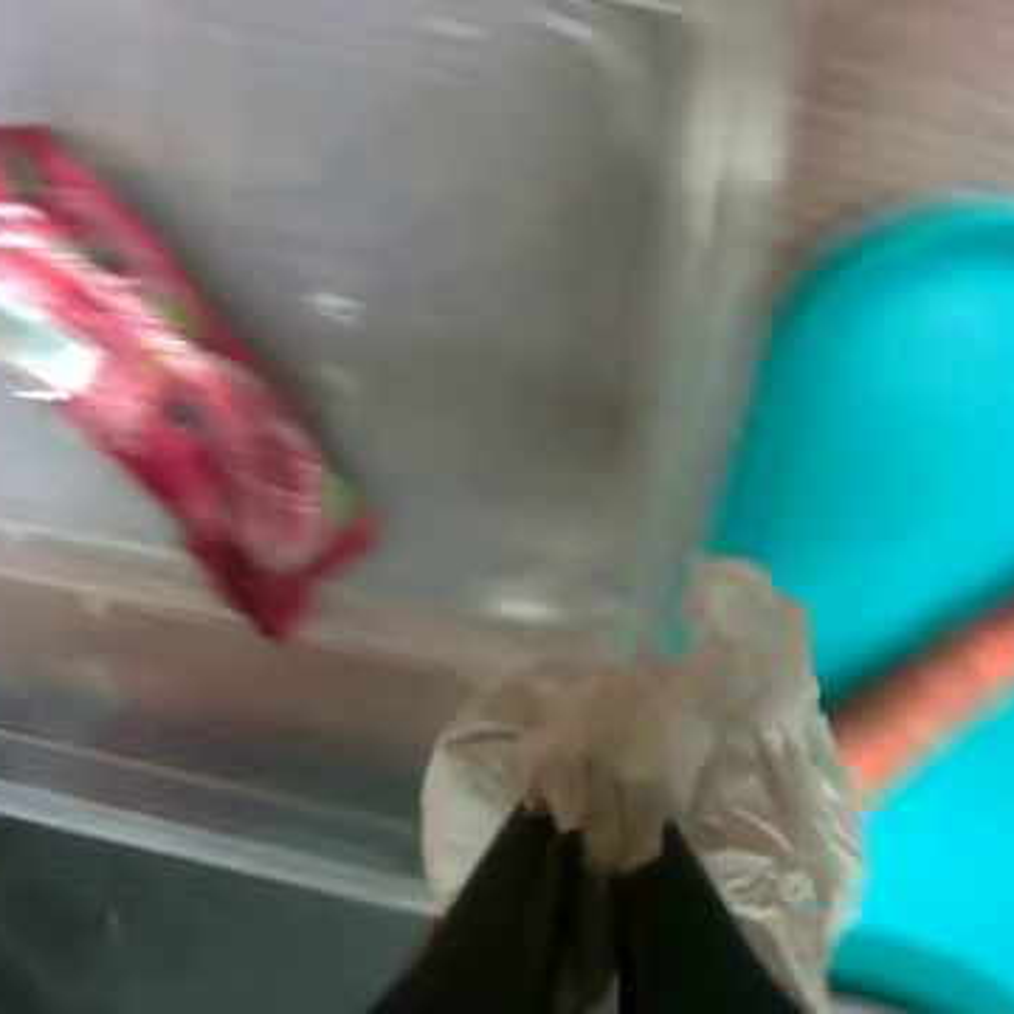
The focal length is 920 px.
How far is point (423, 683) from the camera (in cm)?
27.5
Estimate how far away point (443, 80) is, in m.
0.220
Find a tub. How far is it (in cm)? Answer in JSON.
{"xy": [719, 311], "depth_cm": 22.7}
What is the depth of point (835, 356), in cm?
22.6
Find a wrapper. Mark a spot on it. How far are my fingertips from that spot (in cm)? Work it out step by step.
Where the fingertips would meet: at (584, 833), depth: about 9.5 cm
Wrapper: at (142, 367), depth: about 23.5 cm
Ahead = object depth - fingertip depth = 23.5 - 9.5 = 14.0 cm
Right of the fingertips: about -11.5 cm
Down from the fingertips: about -7.0 cm
Total distance = sqrt(ahead^2 + right^2 + down^2) = sqrt(14.0^2 + (-11.5)^2 + (-7.0)^2) = 19.4 cm
